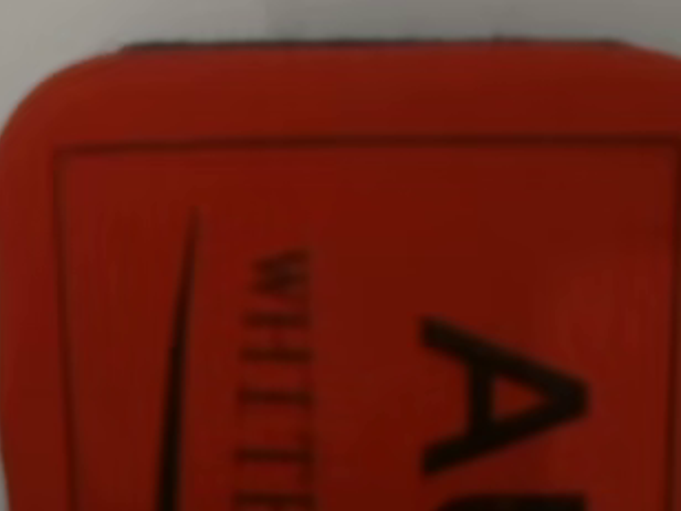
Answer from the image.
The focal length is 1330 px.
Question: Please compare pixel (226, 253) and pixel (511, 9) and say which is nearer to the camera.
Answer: Pixel (226, 253)

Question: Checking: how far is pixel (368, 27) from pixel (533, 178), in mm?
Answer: About 29 mm

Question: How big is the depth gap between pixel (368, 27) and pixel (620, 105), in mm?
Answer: About 24 mm

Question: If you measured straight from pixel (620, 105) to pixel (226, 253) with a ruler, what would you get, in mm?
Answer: About 29 mm

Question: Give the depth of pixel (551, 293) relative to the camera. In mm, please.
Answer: About 93 mm

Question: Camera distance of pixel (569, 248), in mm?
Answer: About 92 mm

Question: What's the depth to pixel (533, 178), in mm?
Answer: About 92 mm

